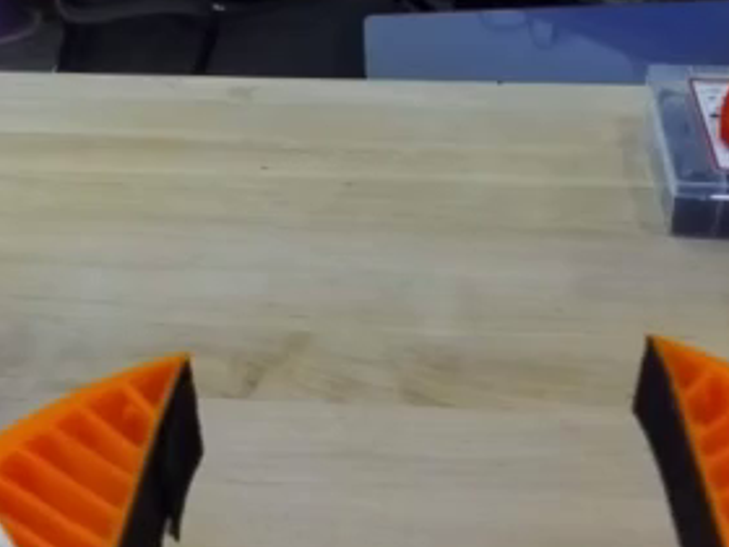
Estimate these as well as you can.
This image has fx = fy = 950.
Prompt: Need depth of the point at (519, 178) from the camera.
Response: 21.7 inches

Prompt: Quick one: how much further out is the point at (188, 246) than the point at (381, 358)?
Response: 2.9 inches

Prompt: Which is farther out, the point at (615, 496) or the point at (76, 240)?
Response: the point at (76, 240)

